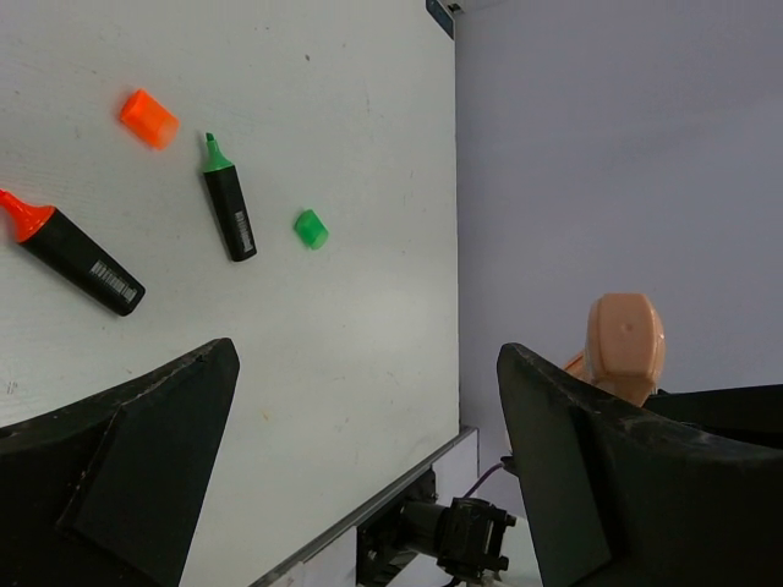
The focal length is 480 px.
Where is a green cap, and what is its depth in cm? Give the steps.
Position in the image: (308, 226)
Opposite edges: (299, 215), (322, 245)
Size in pixels = √((322 − 299)² + (245 − 215)²) = 38 px
Actual size ≈ 3.6 cm
Depth = focal length × actual size / size in pixels = 480 × 3.6 / 38 = 45.5 cm
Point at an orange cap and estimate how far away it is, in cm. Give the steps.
Position in the image: (142, 115)
Opposite edges: (137, 134), (161, 106)
Size in pixels = √((161 − 137)² + (134 − 106)²) = 37 px
Actual size ≈ 2.5 cm
Depth = focal length × actual size / size in pixels = 480 × 2.5 / 37 = 32.4 cm
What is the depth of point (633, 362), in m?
0.13
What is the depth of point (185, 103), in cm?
35.0
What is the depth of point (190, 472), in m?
0.12
